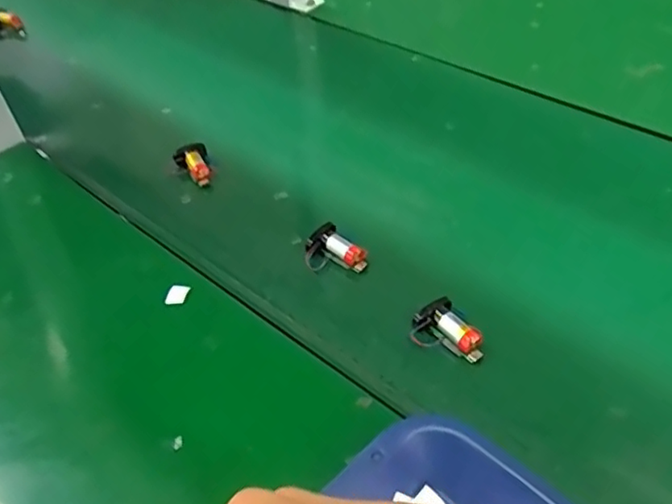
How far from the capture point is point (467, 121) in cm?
63.4

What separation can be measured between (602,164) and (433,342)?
0.839ft

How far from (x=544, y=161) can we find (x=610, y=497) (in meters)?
0.314

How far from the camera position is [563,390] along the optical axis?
419 mm

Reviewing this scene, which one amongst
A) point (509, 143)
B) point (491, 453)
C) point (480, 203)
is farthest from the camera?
point (509, 143)

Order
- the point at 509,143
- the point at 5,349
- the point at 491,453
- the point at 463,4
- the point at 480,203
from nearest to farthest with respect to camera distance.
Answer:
the point at 491,453
the point at 5,349
the point at 480,203
the point at 509,143
the point at 463,4

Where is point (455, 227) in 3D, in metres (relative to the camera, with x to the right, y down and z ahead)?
(0.099, -0.020, 0.522)

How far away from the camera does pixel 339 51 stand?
89.0 centimetres

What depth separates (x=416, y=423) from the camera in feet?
1.207

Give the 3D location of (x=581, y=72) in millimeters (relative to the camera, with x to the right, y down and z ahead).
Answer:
(271, -199, 696)

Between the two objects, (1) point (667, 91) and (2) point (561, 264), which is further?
(1) point (667, 91)

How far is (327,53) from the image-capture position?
89.4 cm

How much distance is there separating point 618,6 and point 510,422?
0.622 m

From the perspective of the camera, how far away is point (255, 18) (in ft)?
2.878

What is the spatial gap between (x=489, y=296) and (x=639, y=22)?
0.490 metres

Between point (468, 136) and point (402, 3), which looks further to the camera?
point (402, 3)

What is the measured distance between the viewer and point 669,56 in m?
0.699

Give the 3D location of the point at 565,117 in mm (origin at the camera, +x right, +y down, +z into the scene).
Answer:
(230, -135, 633)

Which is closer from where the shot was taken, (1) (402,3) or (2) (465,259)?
(2) (465,259)

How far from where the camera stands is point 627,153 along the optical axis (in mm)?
587

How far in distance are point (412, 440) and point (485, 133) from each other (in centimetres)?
35.5

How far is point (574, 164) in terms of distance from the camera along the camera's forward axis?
577mm

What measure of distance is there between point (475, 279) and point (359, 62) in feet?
1.633
